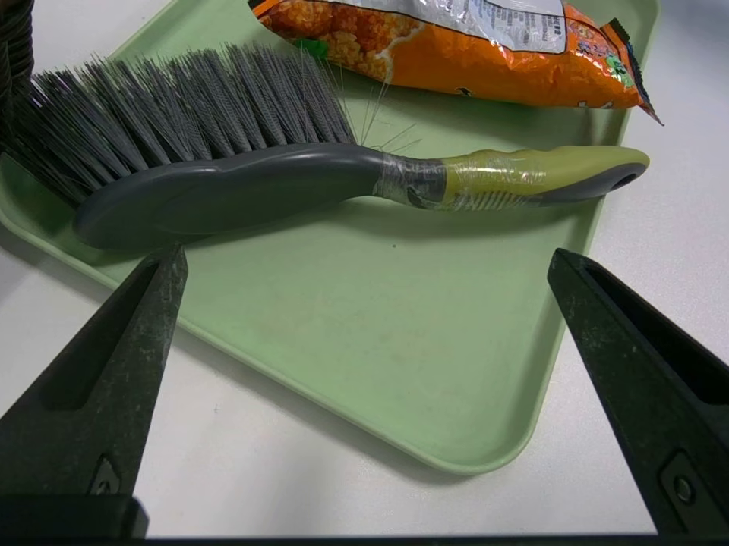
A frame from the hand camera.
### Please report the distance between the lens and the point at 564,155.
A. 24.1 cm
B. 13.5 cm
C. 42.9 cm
A

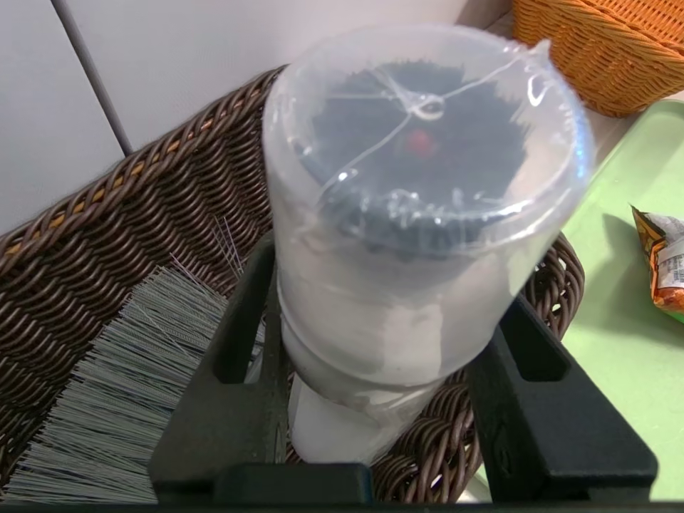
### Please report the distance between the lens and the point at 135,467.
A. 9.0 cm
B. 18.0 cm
B

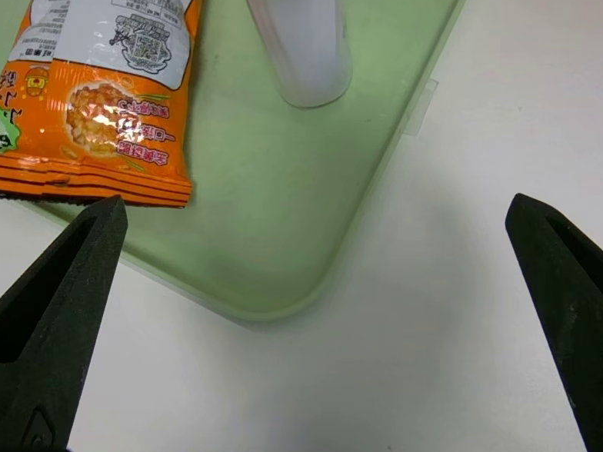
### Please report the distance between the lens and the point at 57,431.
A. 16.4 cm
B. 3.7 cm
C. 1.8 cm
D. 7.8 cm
D

